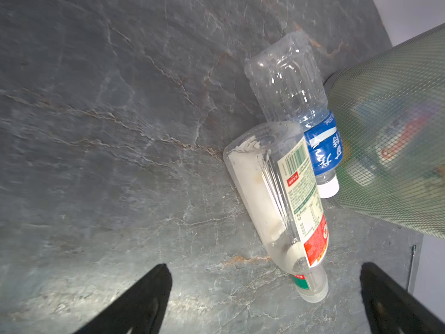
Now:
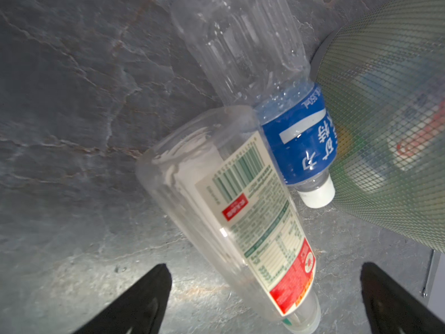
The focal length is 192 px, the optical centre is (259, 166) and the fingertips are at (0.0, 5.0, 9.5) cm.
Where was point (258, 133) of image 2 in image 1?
[304, 137]
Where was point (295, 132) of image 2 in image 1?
[318, 140]
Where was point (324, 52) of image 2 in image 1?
[329, 88]
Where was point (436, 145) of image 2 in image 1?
[405, 149]
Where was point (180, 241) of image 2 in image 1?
[231, 217]
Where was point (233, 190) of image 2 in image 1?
[293, 168]
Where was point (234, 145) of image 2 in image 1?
[293, 142]
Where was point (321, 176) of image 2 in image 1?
[329, 174]
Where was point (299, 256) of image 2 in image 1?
[320, 224]
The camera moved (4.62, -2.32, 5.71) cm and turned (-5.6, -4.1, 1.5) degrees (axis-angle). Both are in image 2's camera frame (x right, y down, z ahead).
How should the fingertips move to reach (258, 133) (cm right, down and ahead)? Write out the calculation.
Match in image 1: (304, 137)
Lens distortion: small
Without the rotation = (304, 137) rotated by (5.6, 4.1, -1.5) degrees = (319, 115)
Shift in x = 319 - 258 = 61 px
Pixels from centre = 319 - 259 = 60 px
Depth = (focal length · move right - pixels from centre · move ahead) / shift = (192 · 4.62 - 60 · 5.71) / 61 = (887.04 - 342.6) / 61 = 544.44 / 61 = 8.9 cm
Right of the camera = (x - centre x) · depth / focal length = (258 - 259) · 8.9 / 192 = 0.0 cm
Down from the camera = (y - centre y) · depth / focal length = (133 - 166) · 8.9 / 192 = -1.5 cm
From the fingertips = (right, down, depth) - fingertips = (0.0, -1.5, 8.9) - (0.0, 5.0, 9.5) = (0.0, -6.5, -0.6) cm
Would the fingertips close on that exact spot? no
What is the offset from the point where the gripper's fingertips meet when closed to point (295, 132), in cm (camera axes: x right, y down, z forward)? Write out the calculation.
Match in image 1: (318, 140)
Lens distortion: small
Without the rotation = (318, 140) rotated by (5.6, 4.1, -1.5) degrees = (334, 118)
Shift in x = 334 - 295 = 39 px
Pixels from centre = 334 - 259 = 75 px
Depth = (focal length · move right - pixels from centre · move ahead) / shift = (192 · 4.62 - 75 · 5.71) / 39 = (887.04 - 428.25) / 39 = 458.79 / 39 = 11.8 cm
Right of the camera = (x - centre x) · depth / focal length = (295 - 259) · 11.8 / 192 = 2.2 cm
Down from the camera = (y - centre y) · depth / focal length = (132 - 166) · 11.8 / 192 = -2.1 cm
From the fingertips = (right, down, depth) - fingertips = (2.2, -2.1, 11.8) - (0.0, 5.0, 9.5) = (2.2, -7.1, 2.3) cm
Would the fingertips close on that exact spot? no
